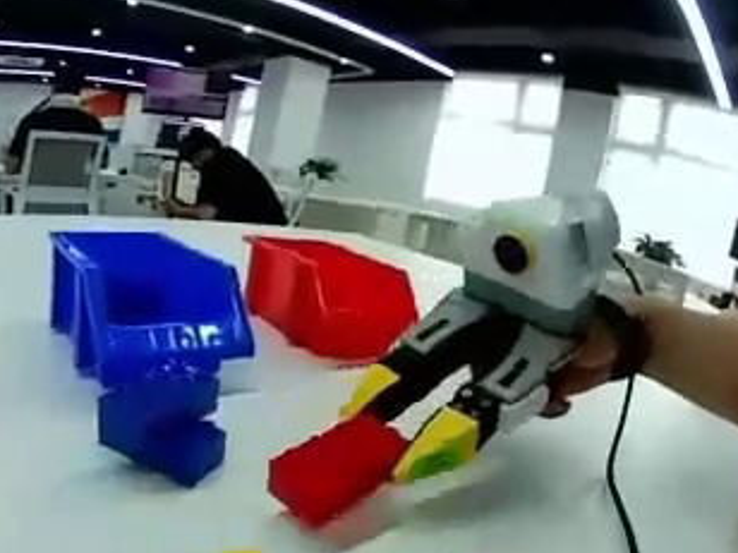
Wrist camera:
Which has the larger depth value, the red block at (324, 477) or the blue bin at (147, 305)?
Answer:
the blue bin
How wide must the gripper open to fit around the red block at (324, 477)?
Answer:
1.4 inches
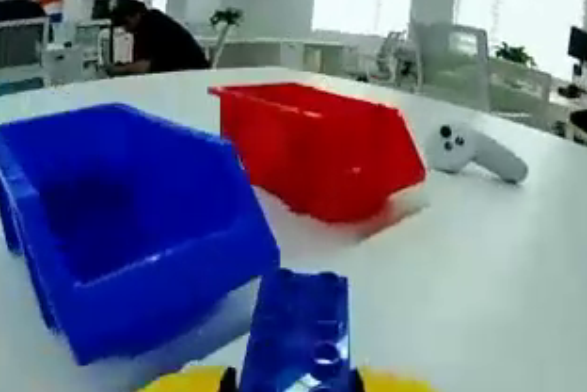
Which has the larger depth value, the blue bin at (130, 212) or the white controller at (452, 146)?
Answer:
the white controller
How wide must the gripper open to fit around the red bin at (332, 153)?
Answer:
7.2 inches
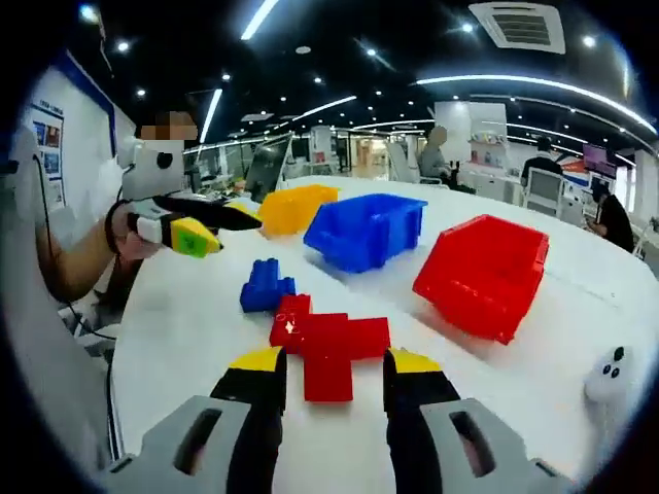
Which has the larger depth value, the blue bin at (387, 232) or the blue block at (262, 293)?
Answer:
the blue bin
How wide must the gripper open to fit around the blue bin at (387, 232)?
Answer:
7.0 inches
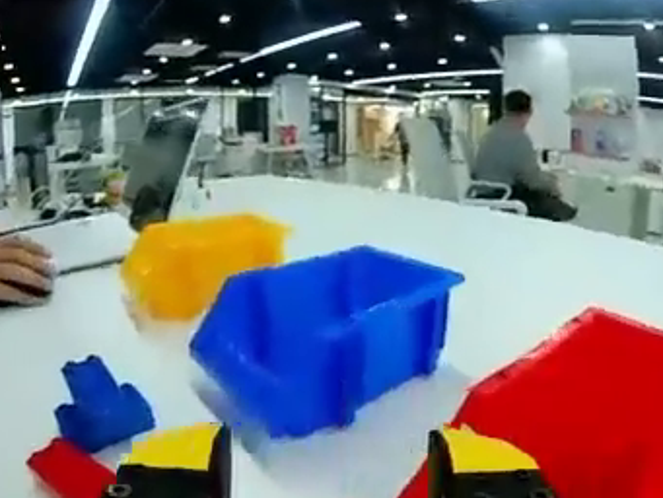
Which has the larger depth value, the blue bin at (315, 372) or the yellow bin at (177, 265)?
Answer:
the yellow bin
